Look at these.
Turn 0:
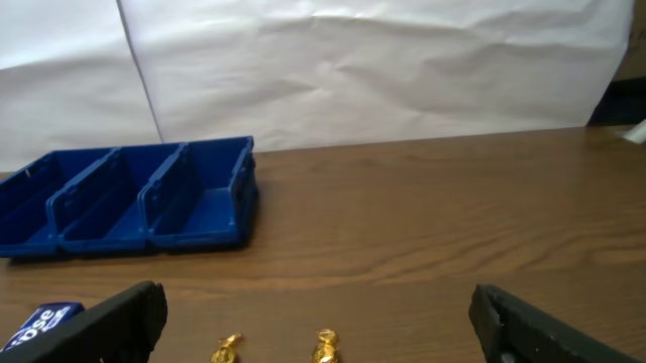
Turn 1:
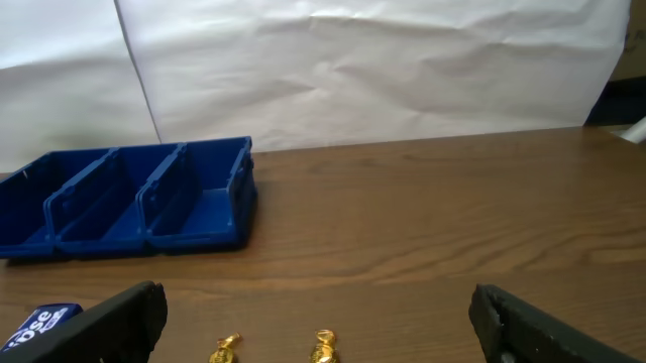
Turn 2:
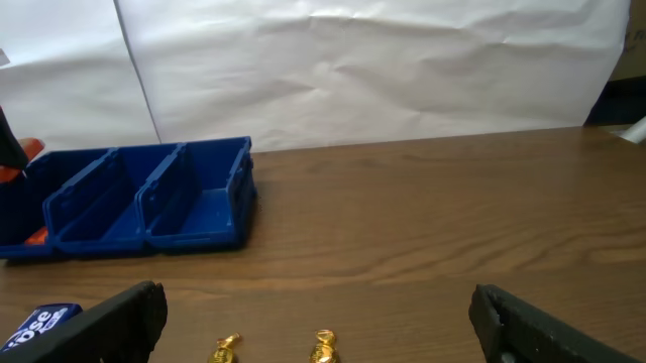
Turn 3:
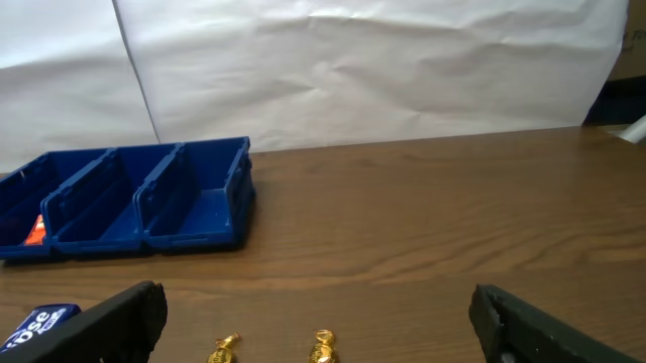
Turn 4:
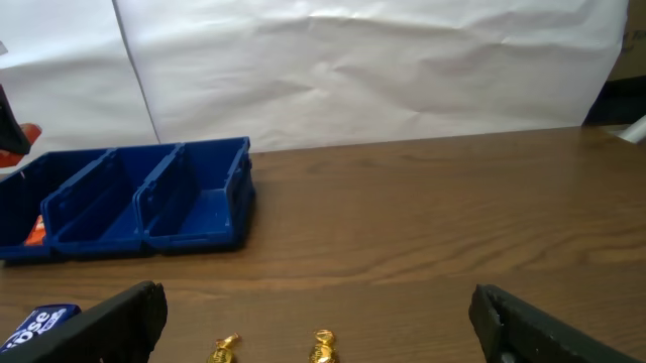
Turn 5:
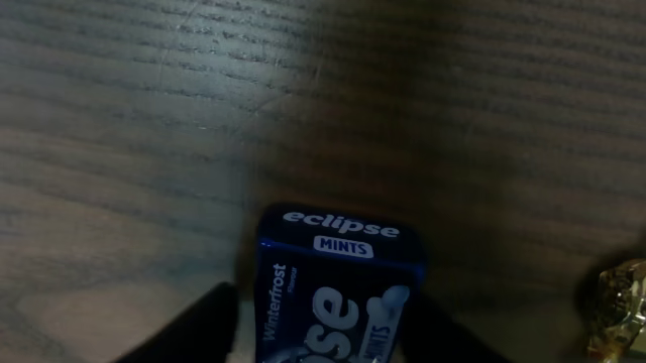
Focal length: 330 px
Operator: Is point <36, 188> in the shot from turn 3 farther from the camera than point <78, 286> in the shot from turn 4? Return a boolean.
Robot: true
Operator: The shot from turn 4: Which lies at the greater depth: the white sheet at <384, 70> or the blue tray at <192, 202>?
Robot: the white sheet
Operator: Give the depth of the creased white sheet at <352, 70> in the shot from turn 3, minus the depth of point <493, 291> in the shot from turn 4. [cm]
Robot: 45.6 centimetres
